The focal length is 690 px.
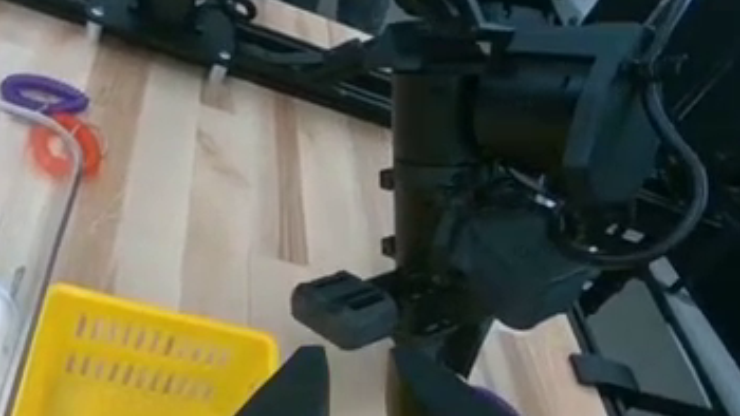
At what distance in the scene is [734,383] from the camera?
7.270 feet

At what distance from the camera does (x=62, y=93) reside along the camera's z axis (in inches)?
18.81

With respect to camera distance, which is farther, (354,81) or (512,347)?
(354,81)

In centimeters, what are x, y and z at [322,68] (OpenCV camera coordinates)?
(-4.5, -12.3, 62.2)

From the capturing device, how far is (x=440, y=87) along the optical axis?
0.317m

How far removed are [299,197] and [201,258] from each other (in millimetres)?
116

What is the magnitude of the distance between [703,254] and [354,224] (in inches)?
91.06

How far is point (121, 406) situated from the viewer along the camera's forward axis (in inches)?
12.72

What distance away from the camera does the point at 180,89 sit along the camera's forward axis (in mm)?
558

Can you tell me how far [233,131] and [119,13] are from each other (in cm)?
13.7

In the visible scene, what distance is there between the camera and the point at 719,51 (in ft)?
8.625

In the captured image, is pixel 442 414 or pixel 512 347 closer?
pixel 442 414

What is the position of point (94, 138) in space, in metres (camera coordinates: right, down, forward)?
(-0.192, -0.049, 0.463)

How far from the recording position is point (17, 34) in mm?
512

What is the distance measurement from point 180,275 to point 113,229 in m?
0.052

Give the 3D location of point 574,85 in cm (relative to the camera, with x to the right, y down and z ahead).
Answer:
(8.1, -4.9, 28.9)

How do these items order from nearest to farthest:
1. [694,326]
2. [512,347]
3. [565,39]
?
[565,39]
[512,347]
[694,326]

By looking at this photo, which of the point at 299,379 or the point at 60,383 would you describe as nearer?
the point at 299,379

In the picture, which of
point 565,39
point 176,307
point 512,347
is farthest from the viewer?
point 512,347

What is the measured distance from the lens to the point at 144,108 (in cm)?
51.7

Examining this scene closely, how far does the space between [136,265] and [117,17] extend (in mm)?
250

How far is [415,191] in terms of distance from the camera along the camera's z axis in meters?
0.336

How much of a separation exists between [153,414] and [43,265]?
0.112 m
